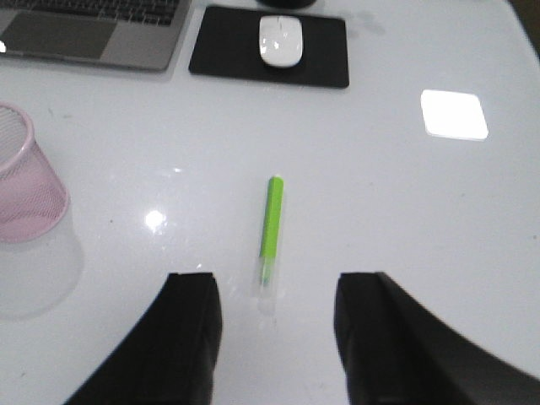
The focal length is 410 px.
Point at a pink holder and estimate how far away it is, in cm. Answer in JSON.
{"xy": [35, 197], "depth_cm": 35.9}
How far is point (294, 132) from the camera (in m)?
0.484
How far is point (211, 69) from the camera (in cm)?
53.5
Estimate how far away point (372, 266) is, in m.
0.393
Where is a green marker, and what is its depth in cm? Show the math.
Location: (268, 244)
Endpoints: (264, 286), (276, 176)
Size in pixels = √((276 − 264)² + (286 − 176)²) = 111 px
Real size ≈ 11.3 cm
Distance from the camera = focal length × real size ÷ size in pixels = 410 × 11.3 ÷ 111 = 41.7 cm
